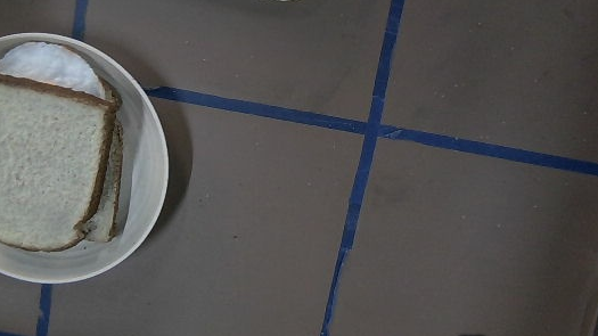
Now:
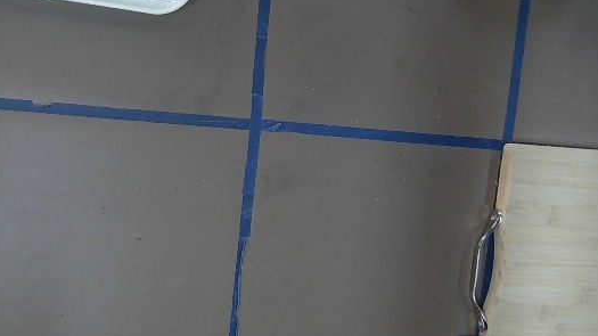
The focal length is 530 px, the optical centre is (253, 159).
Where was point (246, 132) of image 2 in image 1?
[361, 137]
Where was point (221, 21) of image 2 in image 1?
[348, 12]
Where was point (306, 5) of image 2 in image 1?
[447, 0]
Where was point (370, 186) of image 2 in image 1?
[494, 209]
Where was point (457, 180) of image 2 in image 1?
[596, 214]
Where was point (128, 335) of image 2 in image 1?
[213, 333]
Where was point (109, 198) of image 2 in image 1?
[208, 192]
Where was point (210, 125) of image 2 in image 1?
[322, 125]
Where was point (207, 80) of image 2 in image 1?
[325, 76]
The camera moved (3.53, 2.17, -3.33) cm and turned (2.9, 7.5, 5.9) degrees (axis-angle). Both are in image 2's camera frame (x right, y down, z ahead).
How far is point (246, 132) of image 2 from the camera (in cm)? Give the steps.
Same point in image 1: (361, 137)
Lens distortion: small
Corrected for the turn = (361, 137) rotated by (-2.9, -7.5, -5.9) degrees = (289, 157)
Parallax in x = 289 - 246 = 43 px
Pixels from centre = 289 - 253 = 36 px
Depth = (focal length * move right - pixels from centre * move ahead) / parallax = (530 * 3.53 - 36 * (-3.33)) / 43 = (1870.9 - (-119.88)) / 43 = 1990.78 / 43 = 46.3 cm
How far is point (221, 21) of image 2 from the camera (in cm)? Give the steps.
Same point in image 1: (348, 12)
Lens distortion: small
Corrected for the turn = (348, 12) rotated by (-2.9, -7.5, -5.9) degrees = (263, 37)
Parallax in x = 263 - 221 = 42 px
Pixels from centre = 263 - 253 = 10 px
Depth = (focal length * move right - pixels from centre * move ahead) / parallax = (530 * 3.53 - 10 * (-3.33)) / 42 = (1870.9 - (-33.3)) / 42 = 1904.2 / 42 = 45.3 cm
